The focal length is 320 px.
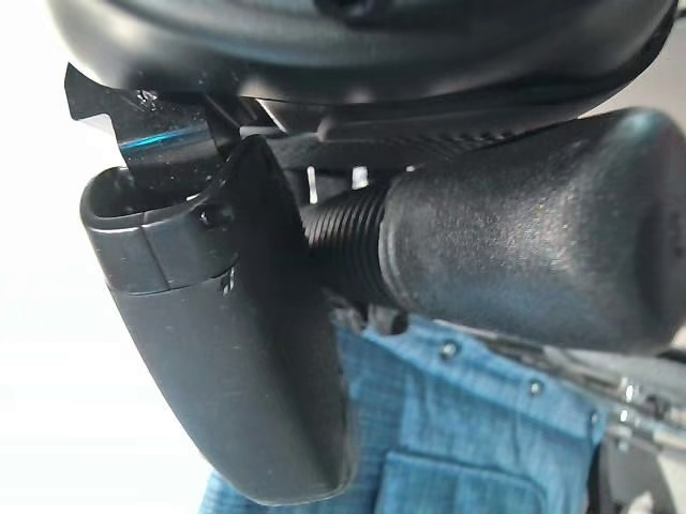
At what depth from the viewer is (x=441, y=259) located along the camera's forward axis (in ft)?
0.192

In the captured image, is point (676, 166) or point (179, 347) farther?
point (179, 347)

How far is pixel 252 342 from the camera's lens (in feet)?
0.209

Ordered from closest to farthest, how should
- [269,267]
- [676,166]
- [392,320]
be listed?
[676,166] < [269,267] < [392,320]

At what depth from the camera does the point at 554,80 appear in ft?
0.165

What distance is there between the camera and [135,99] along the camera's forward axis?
5.3 cm

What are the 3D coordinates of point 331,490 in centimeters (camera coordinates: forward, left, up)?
(9.1, 0.3, -6.3)

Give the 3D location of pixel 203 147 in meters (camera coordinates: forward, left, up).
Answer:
(0.053, 0.023, 0.020)

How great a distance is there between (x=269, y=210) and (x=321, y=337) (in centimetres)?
3.4

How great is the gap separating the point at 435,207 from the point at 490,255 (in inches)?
0.55

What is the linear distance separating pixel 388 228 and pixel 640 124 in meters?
0.040

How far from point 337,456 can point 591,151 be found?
8.8 cm

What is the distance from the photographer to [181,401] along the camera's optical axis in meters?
0.071

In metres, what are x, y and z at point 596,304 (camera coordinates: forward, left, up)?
(0.043, -0.034, -0.005)

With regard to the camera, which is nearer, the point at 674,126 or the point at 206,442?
the point at 674,126

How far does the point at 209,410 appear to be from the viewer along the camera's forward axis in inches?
2.83

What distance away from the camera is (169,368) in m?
0.067

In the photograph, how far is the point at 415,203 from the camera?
0.063 meters

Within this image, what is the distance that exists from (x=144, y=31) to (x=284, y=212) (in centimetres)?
3.4

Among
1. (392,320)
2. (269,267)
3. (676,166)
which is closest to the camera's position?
(676,166)

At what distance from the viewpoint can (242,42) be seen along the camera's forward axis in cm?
4.2

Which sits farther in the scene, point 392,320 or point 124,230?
point 392,320

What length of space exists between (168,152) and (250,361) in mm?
41
